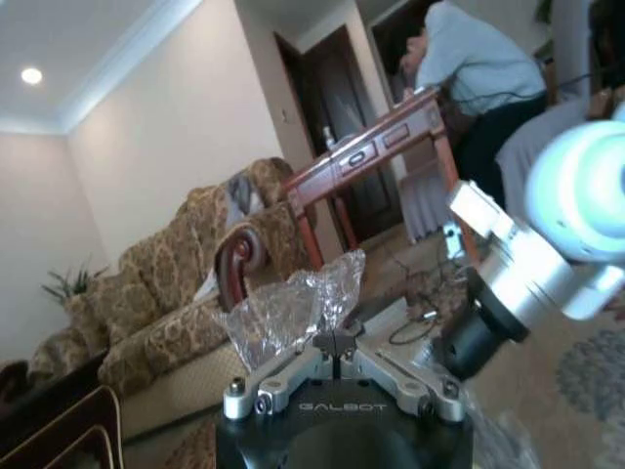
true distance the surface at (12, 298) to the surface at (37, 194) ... 90 cm.
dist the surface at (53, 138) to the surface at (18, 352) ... 190 cm.
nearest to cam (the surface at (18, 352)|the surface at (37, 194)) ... The surface at (18, 352).
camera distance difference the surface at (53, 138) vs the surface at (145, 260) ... 111 cm.
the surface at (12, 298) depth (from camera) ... 283 cm.
